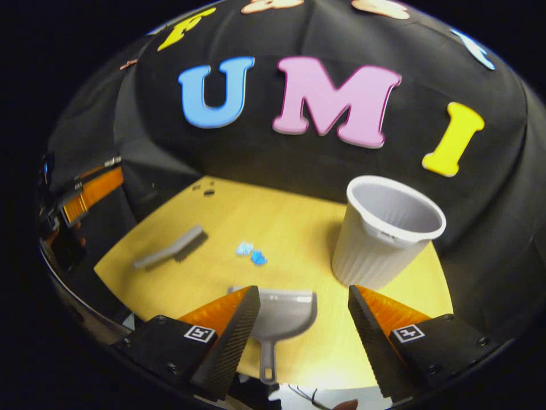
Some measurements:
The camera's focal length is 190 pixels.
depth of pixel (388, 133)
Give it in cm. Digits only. 46.7
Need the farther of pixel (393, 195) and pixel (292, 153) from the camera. pixel (292, 153)
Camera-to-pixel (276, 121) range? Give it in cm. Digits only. 59.9
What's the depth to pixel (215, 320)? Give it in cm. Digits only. 9.5
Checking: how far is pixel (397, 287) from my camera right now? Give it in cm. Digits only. 41.3
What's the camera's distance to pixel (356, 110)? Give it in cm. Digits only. 46.0
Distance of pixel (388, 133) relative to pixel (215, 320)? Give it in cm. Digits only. 65.9
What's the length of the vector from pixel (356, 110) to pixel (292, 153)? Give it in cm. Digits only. 30.6
